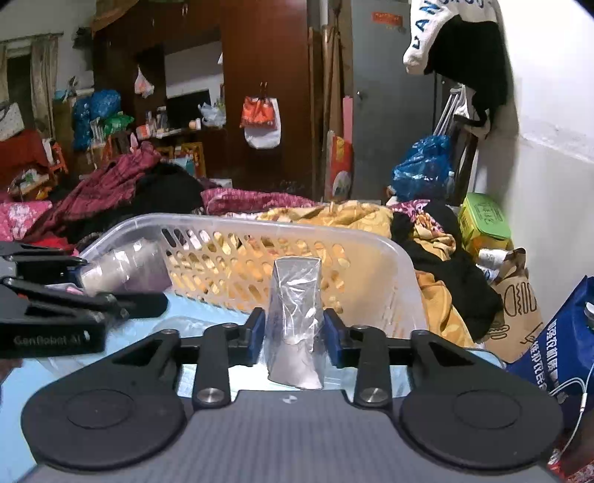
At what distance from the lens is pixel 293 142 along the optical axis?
218.0 cm

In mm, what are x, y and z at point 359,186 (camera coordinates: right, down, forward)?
(601, -594, 2497)

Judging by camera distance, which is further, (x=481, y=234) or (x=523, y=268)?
(x=481, y=234)

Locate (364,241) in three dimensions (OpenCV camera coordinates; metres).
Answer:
(0.058, -0.007, 0.227)

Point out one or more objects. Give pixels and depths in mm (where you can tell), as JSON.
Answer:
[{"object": "dark wooden wardrobe", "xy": [260, 93], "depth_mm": 2029}, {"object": "clear plastic packet", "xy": [295, 327]}, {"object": "translucent white laundry basket", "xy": [371, 268], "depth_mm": 228}, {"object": "green-lidded box", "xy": [483, 219], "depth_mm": 841}, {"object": "blue plastic bag", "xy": [423, 167], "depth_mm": 1230}]

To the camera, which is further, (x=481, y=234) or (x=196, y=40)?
(x=196, y=40)

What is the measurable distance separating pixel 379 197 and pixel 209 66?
2.220 m

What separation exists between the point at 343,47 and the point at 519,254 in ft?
7.437

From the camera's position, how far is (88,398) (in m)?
0.042

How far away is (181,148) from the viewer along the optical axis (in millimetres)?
2394

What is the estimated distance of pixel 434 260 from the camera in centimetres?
80.1

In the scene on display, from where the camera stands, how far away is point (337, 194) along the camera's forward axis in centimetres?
243.9

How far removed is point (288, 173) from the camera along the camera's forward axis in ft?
7.612

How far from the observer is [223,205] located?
3.915ft

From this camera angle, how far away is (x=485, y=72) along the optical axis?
714mm

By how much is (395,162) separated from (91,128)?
3149 millimetres

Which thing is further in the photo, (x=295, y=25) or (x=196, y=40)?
(x=196, y=40)

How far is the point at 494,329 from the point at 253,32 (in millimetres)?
2490
